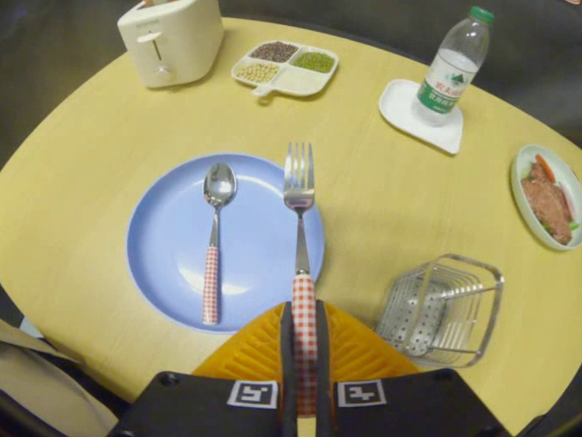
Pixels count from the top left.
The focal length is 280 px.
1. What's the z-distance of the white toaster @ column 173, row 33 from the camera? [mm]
289
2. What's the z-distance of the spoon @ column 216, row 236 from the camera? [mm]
290
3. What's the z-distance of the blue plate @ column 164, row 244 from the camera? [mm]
287
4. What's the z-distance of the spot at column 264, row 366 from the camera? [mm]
91
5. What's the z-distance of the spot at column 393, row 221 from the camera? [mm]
311
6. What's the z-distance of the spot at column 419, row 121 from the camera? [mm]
372
